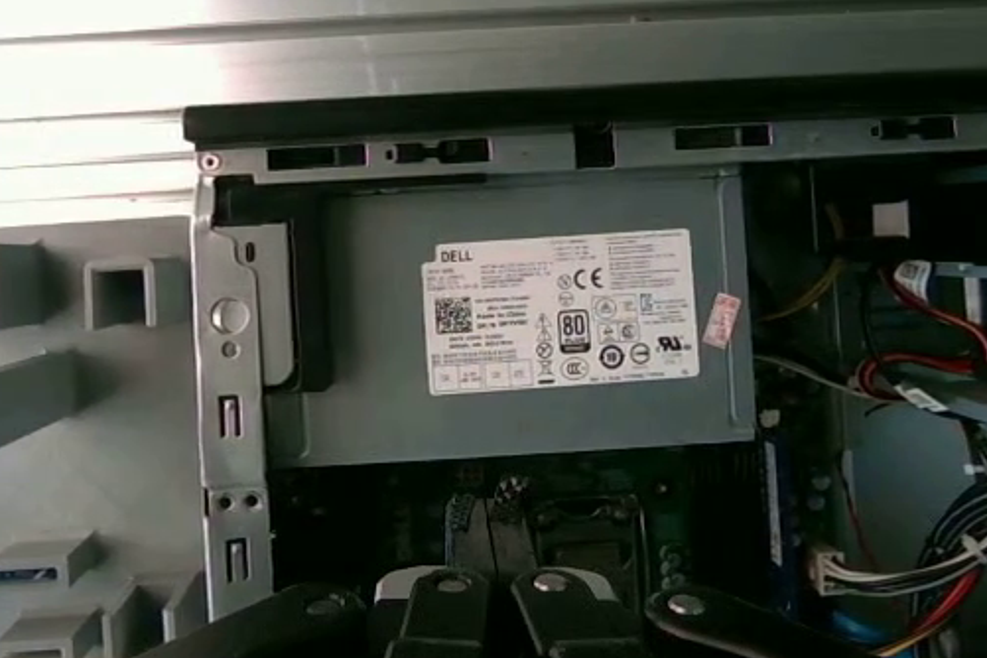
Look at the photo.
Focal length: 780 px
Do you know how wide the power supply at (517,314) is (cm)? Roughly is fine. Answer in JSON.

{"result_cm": 8}

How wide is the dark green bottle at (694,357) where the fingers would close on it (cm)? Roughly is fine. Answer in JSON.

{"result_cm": null}

